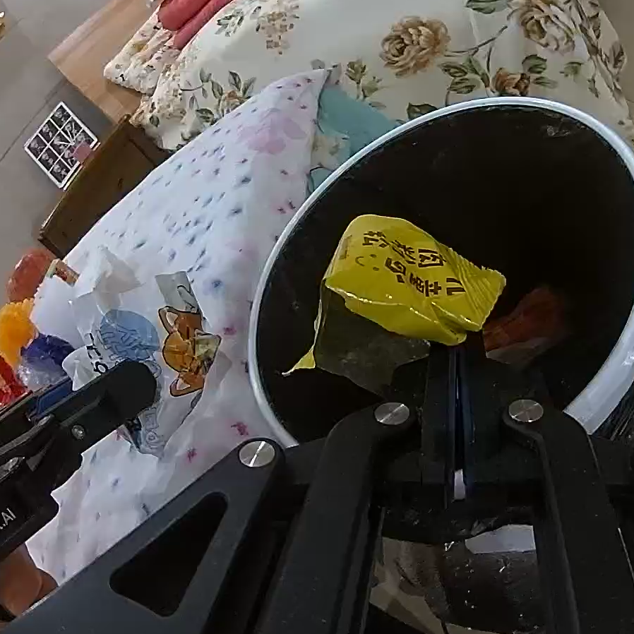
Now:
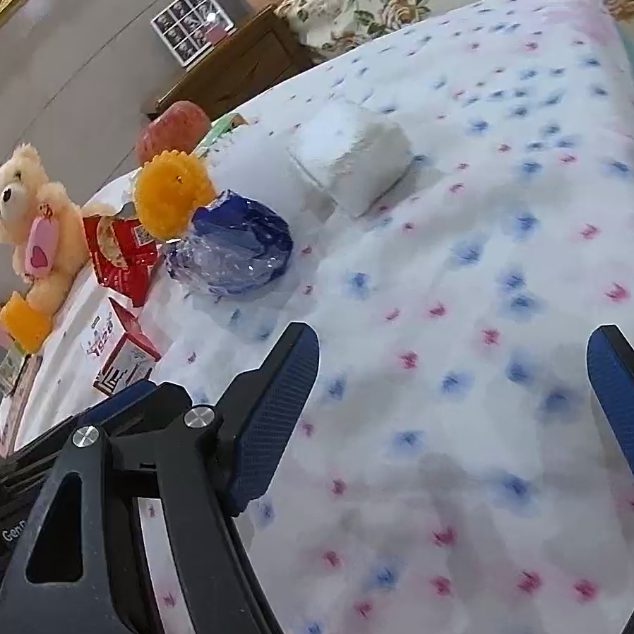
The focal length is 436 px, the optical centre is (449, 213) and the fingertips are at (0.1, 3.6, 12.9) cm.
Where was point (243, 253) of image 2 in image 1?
[53, 374]
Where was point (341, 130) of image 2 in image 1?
[91, 277]
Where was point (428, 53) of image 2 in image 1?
[174, 183]
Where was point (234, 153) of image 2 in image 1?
[43, 301]
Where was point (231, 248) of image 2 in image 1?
[45, 371]
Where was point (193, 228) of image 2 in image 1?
[22, 360]
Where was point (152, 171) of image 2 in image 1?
[1, 320]
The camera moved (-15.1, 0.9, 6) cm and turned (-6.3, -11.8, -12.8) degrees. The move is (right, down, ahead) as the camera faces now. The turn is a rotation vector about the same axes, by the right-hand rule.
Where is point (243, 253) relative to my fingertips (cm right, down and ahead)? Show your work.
In image 1: (53, 374)
Lens distortion: too large to triangulate
Depth by eye ~ 19.8 cm
Right of the camera ~ -10.2 cm
Down from the camera ~ 2.0 cm
From the fingertips = (right, down, depth) - fingertips = (-10.2, 2.0, 19.8) - (0.1, 3.6, 12.9) = (-10.3, -1.6, 6.9) cm
Is that point where the fingertips would close? no
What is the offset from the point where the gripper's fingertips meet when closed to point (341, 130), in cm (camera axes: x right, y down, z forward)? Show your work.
In image 1: (91, 277)
Lens distortion: too large to triangulate
Depth by eye ~ 22.8 cm
Right of the camera ~ -5.8 cm
Down from the camera ~ -4.5 cm
From the fingertips = (right, down, depth) - fingertips = (-5.8, -4.5, 22.8) - (0.1, 3.6, 12.9) = (-5.9, -8.1, 9.9) cm
Is that point where the fingertips would close? no
